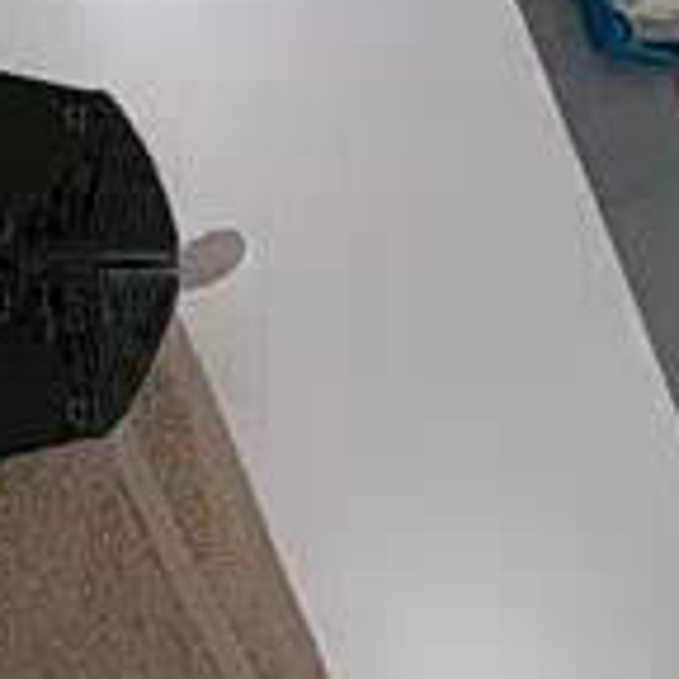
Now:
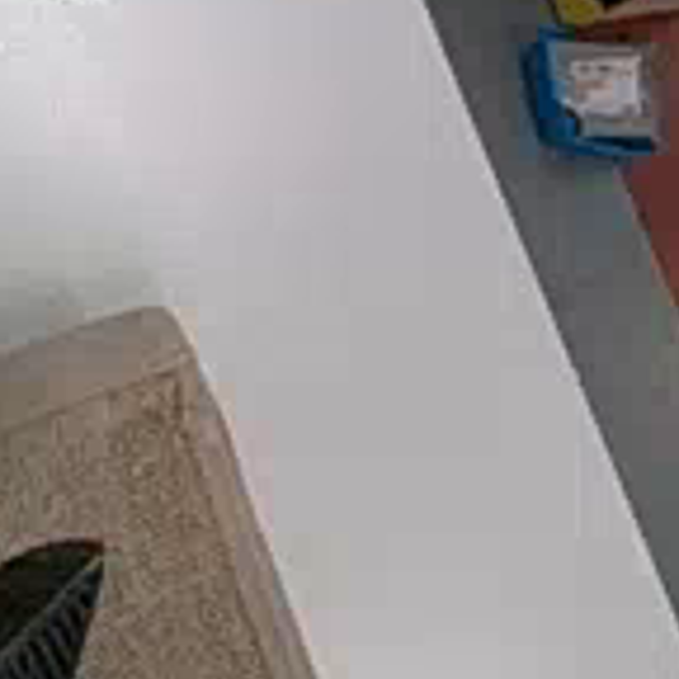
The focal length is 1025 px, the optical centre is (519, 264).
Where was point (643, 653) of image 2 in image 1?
[659, 492]
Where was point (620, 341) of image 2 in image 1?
[667, 249]
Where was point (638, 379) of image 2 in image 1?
out of view
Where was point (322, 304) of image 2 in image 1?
[354, 145]
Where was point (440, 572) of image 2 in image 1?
[464, 400]
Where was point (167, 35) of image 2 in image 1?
out of view
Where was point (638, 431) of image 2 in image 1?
out of view
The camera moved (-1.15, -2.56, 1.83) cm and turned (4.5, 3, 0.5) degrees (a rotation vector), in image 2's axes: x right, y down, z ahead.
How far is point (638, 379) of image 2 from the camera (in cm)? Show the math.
In image 1: out of view, so can't triangulate
Depth ≈ 193.7 cm
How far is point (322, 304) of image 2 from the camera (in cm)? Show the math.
In image 1: (354, 145)
Lens distortion: small
Without the rotation = (354, 145) rotated by (-4.5, -3, -0.5) degrees = (299, 227)
Disparity in y = 227 − 304 = -77 px
Pixels from centre = 227 − 264 = -37 px
Depth = (focal length × move down − pixels from centre × move ahead) ÷ disparity = (1025 × (-2.56) − (-37) × 1.83) ÷ (-77) = (-2624 − (-67.71)) ÷ (-77) = -2556.29 ÷ (-77) = 33.2 cm
